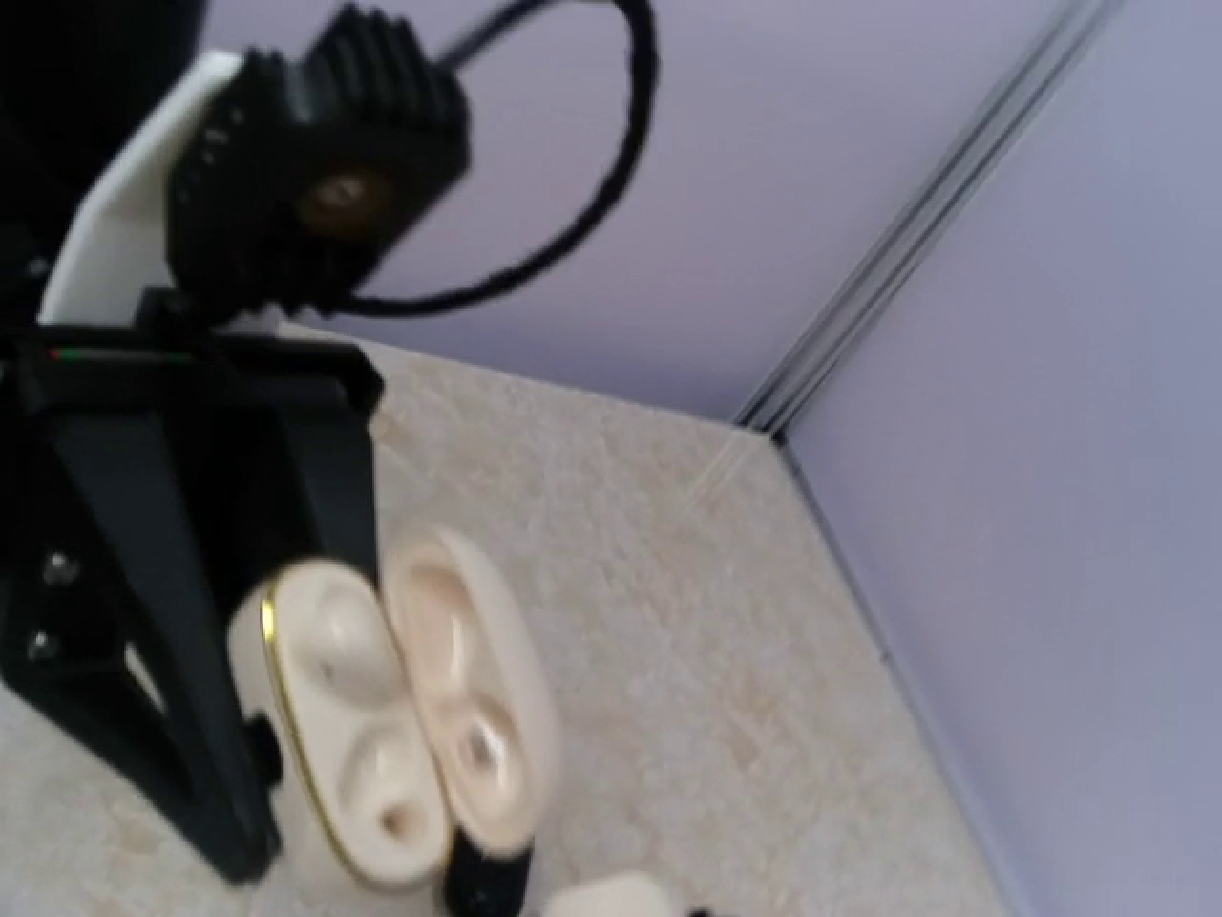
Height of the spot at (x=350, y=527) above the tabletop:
11.4 inches.
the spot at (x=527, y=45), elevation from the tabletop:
9.2 inches.
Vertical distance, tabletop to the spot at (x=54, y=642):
10.1 inches.
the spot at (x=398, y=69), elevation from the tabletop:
14.5 inches.
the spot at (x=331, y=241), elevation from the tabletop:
13.2 inches.
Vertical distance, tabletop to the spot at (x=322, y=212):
13.5 inches.
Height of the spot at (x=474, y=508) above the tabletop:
0.0 inches.
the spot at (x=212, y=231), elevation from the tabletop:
13.2 inches.
